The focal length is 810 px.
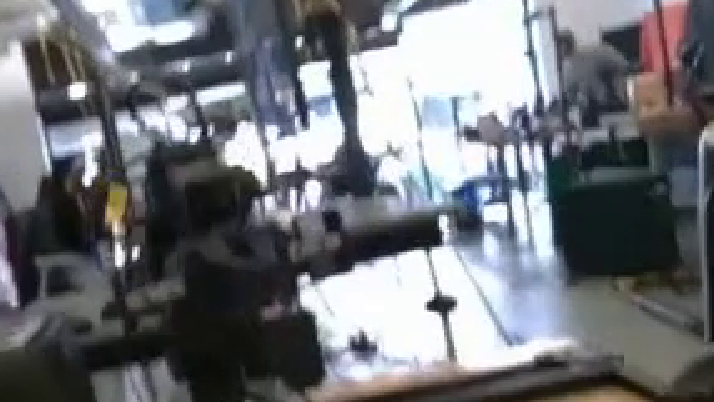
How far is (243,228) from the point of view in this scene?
606mm

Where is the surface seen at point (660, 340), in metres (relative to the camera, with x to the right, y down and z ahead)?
(1.300, 0.629, 3.842)

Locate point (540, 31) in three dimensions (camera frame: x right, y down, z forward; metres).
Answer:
(1.189, -1.131, 5.992)

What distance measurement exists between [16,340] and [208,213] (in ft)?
0.575

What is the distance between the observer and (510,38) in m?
5.995

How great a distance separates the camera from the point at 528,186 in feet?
19.839

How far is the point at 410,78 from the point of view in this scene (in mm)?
5988

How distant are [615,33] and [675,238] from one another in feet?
5.022

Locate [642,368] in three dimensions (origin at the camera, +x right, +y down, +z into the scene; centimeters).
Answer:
(25.6, 15.6, 79.7)

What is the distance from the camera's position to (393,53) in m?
6.011

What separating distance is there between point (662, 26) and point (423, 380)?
17.782ft

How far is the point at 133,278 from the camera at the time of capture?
58.8 centimetres

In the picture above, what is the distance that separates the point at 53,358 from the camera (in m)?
0.576

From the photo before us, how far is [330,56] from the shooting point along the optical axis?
5.392ft

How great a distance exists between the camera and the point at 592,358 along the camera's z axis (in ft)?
2.740
